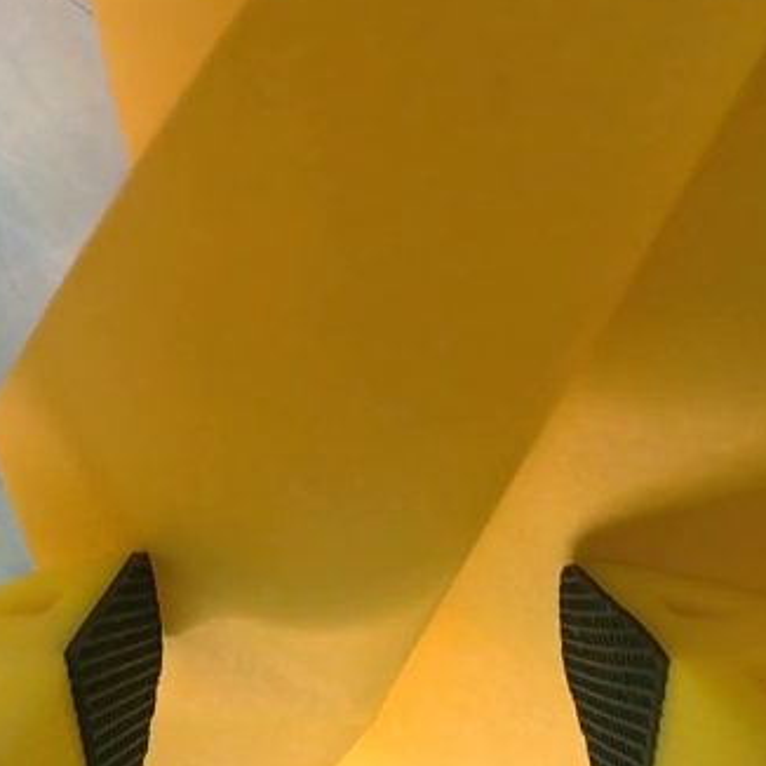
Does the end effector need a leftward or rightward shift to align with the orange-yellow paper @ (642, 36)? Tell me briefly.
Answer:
I'm going with right.
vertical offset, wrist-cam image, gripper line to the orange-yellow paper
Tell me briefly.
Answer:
The orange-yellow paper is 0.059 meters up.
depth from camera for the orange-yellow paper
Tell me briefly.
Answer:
Roughly 0.059 meters from the viewpoint.
